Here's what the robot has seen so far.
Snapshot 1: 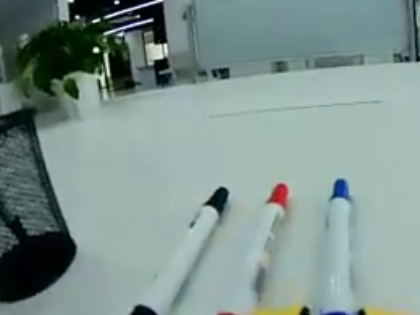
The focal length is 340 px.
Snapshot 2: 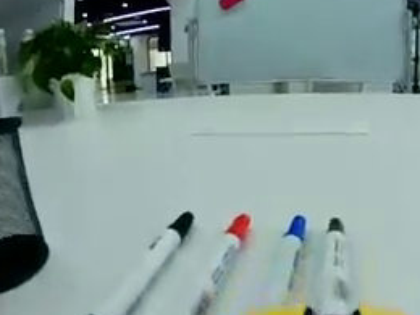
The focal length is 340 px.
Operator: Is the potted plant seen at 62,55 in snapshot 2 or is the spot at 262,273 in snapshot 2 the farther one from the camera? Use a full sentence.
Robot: Between the potted plant seen at 62,55 in snapshot 2 and the spot at 262,273 in snapshot 2, the more distant from the lens is the potted plant seen at 62,55 in snapshot 2.
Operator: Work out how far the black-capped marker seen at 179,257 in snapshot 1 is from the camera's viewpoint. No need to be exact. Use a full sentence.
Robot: The distance from the camera to the black-capped marker seen at 179,257 in snapshot 1 comes out to 0.17 m.
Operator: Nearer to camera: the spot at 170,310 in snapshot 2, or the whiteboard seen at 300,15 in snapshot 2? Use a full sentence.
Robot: Weighing the spot at 170,310 in snapshot 2 against the whiteboard seen at 300,15 in snapshot 2 for camera distance, the nearer is the spot at 170,310 in snapshot 2.
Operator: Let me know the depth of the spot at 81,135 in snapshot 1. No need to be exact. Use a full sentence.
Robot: The range from the camera to the spot at 81,135 in snapshot 1 is 0.67 m.
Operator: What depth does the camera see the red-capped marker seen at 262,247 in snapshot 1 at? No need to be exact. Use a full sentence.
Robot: From the lens, the red-capped marker seen at 262,247 in snapshot 1 is about 0.16 m away.
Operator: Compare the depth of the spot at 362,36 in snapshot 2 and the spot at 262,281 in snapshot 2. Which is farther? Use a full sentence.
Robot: Checking the spot at 362,36 in snapshot 2 against the spot at 262,281 in snapshot 2, the farther from the camera turns out to be the spot at 362,36 in snapshot 2.
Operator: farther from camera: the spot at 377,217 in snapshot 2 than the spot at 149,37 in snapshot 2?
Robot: no
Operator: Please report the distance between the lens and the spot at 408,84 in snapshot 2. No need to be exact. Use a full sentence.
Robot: The spot at 408,84 in snapshot 2 appears at a camera distance of 1.15 m.
